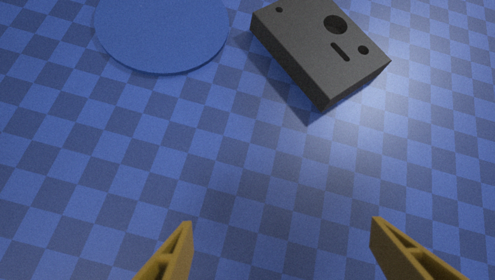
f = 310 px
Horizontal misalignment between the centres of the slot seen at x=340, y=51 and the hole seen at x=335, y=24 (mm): 27
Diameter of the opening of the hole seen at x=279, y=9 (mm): 6
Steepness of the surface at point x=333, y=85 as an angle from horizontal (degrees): 0
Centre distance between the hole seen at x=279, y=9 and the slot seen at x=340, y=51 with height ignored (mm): 58
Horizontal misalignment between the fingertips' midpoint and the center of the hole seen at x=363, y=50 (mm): 165
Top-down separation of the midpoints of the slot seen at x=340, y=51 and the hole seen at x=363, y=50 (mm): 19
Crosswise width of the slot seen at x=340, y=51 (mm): 5
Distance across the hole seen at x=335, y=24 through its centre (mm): 20
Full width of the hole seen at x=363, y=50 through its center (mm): 9
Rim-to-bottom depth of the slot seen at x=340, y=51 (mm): 5
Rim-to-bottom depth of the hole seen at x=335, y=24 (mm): 12
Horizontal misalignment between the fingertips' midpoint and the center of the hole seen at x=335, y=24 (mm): 177
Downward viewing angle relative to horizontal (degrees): 66
